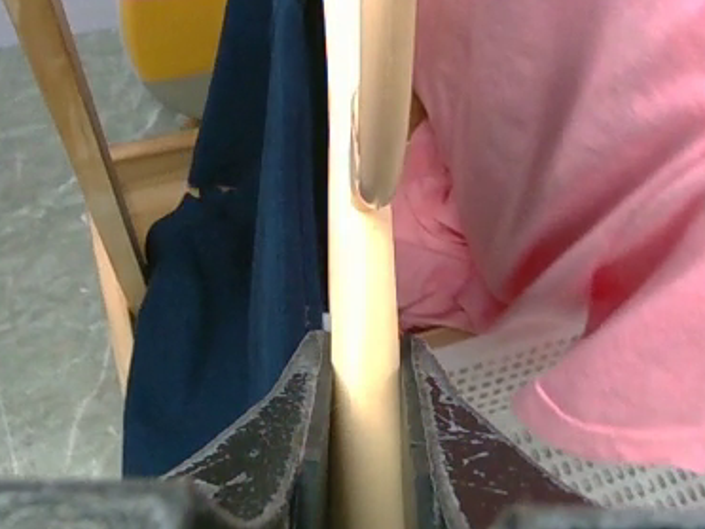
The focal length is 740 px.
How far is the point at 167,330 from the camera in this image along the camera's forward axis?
488 mm

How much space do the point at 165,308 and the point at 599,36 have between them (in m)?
0.323

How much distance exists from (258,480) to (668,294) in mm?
226

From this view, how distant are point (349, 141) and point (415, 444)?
0.227 feet

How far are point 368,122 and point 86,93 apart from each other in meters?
0.289

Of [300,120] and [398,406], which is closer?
[398,406]

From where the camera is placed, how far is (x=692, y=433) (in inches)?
11.79

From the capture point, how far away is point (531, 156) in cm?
39.2

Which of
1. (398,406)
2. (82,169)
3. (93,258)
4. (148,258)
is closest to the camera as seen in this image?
(398,406)

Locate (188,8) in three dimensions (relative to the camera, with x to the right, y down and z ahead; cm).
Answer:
(-11.5, -18.0, 52.1)

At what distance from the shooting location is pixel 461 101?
1.570 feet

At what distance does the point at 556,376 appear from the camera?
0.315 m

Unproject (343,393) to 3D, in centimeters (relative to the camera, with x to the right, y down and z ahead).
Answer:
(-0.1, 2.1, 11.9)

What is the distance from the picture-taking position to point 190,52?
1.828 ft

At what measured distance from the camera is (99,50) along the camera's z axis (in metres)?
0.705

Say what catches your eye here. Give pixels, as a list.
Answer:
- navy t-shirt (239,268)

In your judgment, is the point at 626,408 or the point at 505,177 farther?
the point at 505,177

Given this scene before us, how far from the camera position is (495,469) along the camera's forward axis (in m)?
0.085
